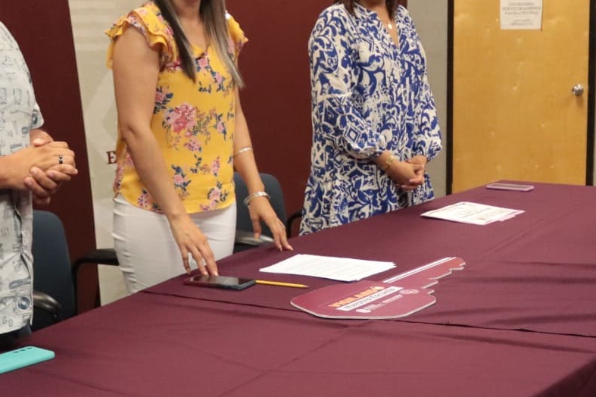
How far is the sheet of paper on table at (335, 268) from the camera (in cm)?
238.9
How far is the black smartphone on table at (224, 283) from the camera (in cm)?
221.3
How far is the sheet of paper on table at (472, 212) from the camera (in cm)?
312.6
